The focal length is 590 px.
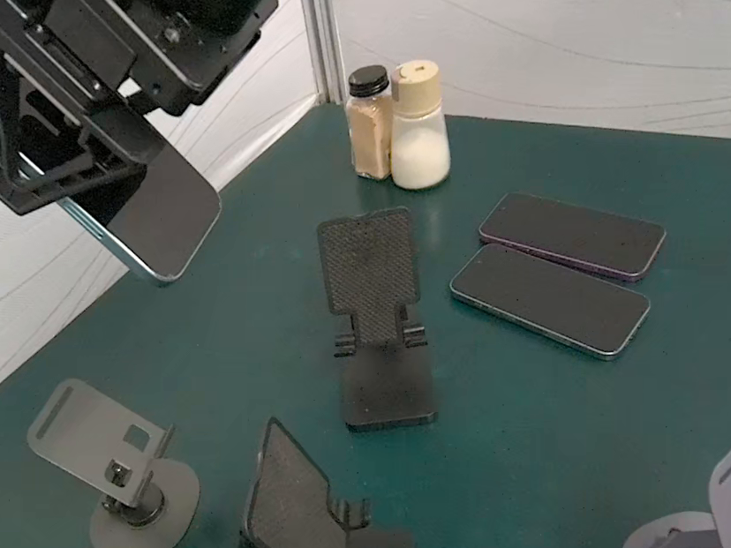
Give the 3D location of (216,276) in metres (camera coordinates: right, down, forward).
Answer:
(-0.161, 0.004, 0.622)

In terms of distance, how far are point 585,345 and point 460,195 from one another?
0.239 meters

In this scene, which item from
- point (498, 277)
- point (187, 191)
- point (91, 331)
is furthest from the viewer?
point (91, 331)

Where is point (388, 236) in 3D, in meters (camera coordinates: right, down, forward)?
(0.014, -0.023, 0.432)

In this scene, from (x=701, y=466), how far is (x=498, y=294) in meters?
0.194

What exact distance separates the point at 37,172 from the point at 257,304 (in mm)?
364

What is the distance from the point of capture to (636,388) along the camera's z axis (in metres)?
0.444

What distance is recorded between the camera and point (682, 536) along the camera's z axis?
0.338 m

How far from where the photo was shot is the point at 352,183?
2.352ft

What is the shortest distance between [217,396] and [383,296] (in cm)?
16.9

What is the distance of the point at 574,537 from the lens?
1.199ft

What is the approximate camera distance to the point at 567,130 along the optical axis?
2.373ft

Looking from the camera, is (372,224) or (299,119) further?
(299,119)

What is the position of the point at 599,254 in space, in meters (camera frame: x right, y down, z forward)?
(0.198, -0.012, 0.548)

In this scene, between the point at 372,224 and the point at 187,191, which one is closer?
the point at 187,191

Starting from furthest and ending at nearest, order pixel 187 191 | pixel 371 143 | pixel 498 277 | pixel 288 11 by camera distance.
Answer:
pixel 288 11 → pixel 371 143 → pixel 498 277 → pixel 187 191

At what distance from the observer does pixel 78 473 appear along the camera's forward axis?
1.120 ft

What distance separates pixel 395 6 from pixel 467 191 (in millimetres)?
299

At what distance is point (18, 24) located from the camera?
17.1 cm

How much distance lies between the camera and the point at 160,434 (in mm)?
389

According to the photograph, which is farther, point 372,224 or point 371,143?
point 371,143

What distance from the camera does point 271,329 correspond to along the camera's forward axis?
0.546 m

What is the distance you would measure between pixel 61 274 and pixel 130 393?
0.174 metres
